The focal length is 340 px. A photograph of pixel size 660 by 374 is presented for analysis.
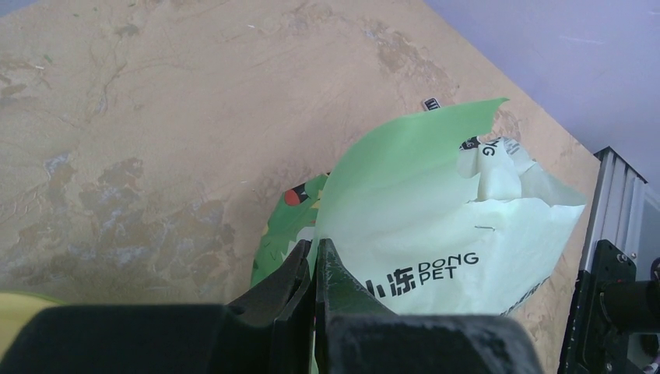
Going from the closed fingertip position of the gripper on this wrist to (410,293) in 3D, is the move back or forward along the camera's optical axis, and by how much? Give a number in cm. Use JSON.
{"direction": "forward", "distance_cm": 3.1}

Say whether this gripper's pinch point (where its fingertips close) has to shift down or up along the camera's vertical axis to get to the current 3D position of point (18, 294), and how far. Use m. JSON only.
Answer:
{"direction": "down", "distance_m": 0.032}

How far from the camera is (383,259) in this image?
0.17 meters

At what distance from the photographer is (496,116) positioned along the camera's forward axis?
529 millimetres

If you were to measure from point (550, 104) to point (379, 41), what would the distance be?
1.151ft

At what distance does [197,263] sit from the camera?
300mm

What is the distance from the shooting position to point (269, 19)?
16.81 inches

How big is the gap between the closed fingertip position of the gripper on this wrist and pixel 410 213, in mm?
50

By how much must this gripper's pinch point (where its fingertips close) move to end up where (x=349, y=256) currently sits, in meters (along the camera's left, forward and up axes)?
(-0.015, 0.014, -0.007)

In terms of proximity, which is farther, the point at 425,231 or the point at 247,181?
the point at 247,181

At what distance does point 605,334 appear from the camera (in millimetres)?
439

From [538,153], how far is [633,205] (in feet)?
0.70

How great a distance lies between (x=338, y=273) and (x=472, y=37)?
2.019 ft

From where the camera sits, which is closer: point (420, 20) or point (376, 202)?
point (376, 202)

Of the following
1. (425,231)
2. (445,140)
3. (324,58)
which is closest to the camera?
(445,140)

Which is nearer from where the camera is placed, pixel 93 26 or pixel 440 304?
pixel 440 304

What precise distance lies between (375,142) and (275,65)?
308mm

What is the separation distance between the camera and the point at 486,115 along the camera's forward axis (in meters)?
0.15

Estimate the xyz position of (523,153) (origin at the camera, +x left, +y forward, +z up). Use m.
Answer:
(-0.109, 0.193, 0.021)

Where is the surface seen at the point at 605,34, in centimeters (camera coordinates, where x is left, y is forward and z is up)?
(-40.1, 48.9, 23.0)

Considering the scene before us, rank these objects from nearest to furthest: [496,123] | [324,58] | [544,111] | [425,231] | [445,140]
[445,140], [425,231], [324,58], [496,123], [544,111]

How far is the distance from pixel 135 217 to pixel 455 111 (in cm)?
28.0

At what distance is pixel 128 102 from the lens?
32.6cm

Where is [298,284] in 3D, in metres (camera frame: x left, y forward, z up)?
(0.010, 0.091, -0.026)

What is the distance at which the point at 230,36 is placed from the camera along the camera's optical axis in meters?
0.40

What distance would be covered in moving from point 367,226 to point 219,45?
12.96 inches

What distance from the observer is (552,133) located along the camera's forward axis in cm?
57.0
